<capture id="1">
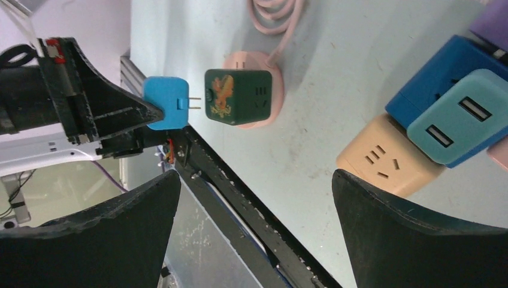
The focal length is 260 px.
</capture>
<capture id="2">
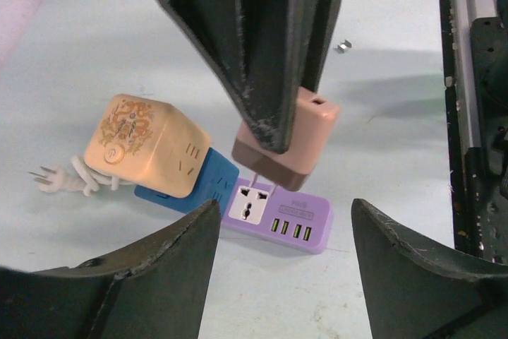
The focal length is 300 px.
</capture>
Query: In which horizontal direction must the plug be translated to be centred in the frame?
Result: right
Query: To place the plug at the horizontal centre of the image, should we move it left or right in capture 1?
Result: left
